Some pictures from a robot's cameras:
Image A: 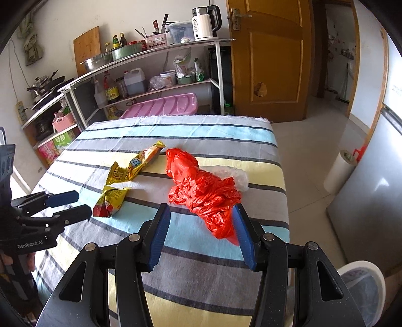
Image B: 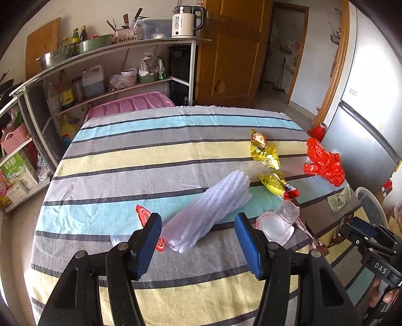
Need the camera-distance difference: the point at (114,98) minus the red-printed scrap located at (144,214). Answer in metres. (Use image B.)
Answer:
0.775
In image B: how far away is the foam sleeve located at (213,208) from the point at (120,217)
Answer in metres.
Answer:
0.106
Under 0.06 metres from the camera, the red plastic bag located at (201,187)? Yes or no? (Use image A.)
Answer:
No.
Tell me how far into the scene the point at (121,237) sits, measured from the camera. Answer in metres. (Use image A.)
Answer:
0.162
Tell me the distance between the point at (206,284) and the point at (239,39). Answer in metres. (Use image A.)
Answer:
1.183
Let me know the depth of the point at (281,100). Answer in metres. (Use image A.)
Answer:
1.106
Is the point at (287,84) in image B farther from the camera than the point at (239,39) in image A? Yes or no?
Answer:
Yes.
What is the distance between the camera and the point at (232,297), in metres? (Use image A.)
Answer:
0.106
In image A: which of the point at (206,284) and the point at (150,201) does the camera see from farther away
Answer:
point at (150,201)
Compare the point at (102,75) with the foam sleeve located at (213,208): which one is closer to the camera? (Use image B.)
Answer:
foam sleeve located at (213,208)
